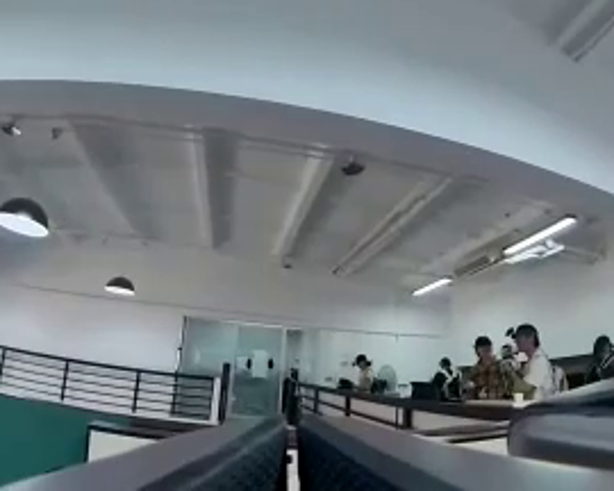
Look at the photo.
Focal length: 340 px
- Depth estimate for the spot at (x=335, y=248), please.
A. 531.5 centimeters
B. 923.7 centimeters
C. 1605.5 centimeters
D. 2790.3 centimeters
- A
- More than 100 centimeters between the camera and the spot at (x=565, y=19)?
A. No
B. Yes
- B
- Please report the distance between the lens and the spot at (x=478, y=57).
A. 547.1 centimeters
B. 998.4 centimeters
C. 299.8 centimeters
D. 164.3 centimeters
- D
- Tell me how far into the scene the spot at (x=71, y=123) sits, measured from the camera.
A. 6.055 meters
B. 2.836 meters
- B
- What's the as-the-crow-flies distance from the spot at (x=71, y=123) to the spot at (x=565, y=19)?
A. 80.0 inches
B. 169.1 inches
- B
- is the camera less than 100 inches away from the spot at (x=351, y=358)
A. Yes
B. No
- B
